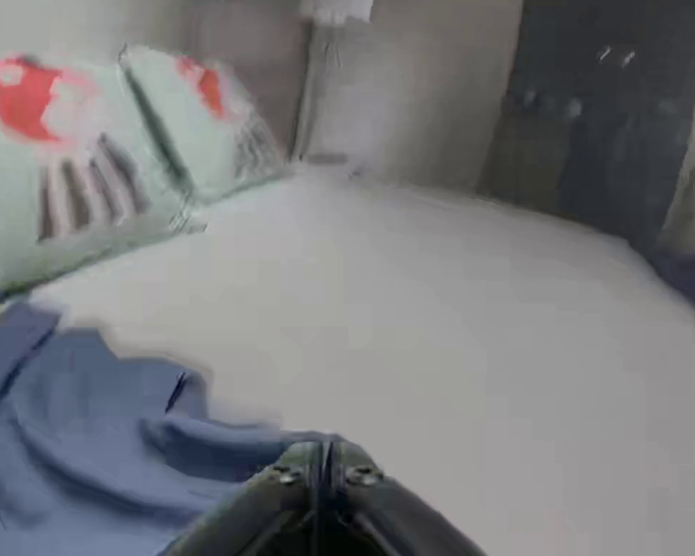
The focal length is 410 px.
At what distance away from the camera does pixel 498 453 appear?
1.094 feet

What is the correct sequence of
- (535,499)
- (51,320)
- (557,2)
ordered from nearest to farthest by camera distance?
(535,499)
(51,320)
(557,2)

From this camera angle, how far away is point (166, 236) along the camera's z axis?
582 millimetres

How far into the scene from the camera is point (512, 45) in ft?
7.561

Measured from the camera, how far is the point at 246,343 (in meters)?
0.426

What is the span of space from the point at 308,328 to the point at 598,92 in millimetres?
2850

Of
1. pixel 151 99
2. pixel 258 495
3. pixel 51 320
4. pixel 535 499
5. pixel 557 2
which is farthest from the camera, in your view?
pixel 557 2

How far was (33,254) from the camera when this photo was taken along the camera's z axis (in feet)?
1.275

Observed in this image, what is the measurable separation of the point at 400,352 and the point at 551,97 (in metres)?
2.674

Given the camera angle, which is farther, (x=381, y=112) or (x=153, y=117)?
(x=381, y=112)

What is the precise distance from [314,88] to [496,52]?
4.177 feet

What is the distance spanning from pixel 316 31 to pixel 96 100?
2441 mm

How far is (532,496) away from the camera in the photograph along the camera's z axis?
0.290 m

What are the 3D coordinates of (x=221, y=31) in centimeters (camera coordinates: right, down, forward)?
(-50.7, -101.9, 143.6)

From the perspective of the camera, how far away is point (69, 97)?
476 mm

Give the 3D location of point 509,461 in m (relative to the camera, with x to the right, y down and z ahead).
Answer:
(0.146, 0.163, 0.325)

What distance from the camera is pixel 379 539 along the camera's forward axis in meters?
0.072

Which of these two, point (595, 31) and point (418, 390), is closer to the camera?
point (418, 390)

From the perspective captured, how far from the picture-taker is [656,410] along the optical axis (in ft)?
1.335

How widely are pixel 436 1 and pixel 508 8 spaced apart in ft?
1.603

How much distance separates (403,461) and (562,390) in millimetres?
239

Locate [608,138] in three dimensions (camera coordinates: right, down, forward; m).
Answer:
(1.823, -0.966, 2.380)

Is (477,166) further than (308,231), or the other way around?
(477,166)
